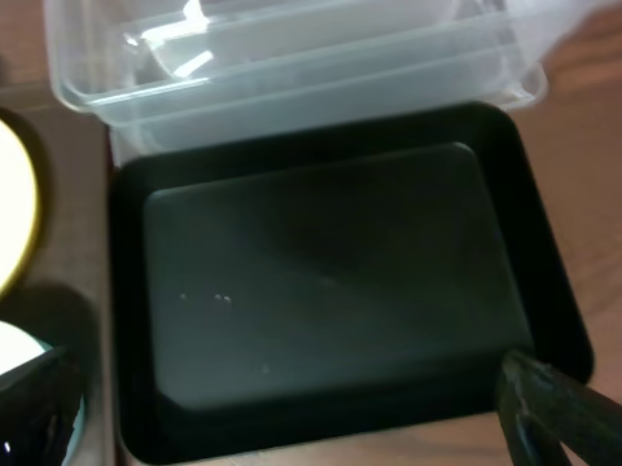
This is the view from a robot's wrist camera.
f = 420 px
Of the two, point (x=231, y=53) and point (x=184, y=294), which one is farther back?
point (x=231, y=53)
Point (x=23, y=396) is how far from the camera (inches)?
3.0
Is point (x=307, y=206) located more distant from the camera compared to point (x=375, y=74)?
Yes
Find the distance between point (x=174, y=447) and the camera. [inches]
9.6
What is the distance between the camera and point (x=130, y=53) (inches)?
12.8
